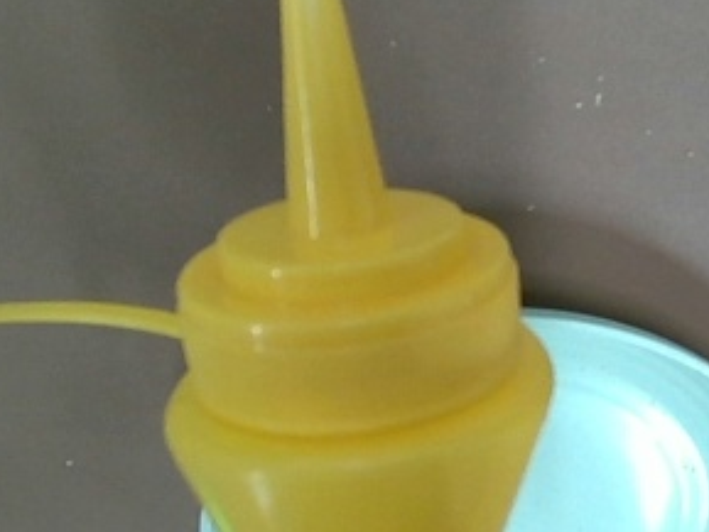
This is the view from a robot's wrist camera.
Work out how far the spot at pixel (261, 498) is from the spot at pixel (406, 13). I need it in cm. 17.1 cm
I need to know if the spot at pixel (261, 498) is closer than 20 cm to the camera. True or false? true
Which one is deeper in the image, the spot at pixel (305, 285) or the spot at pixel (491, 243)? the spot at pixel (491, 243)
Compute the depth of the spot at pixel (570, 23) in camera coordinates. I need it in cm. 26.0 cm
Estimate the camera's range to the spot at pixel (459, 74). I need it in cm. 26.5 cm
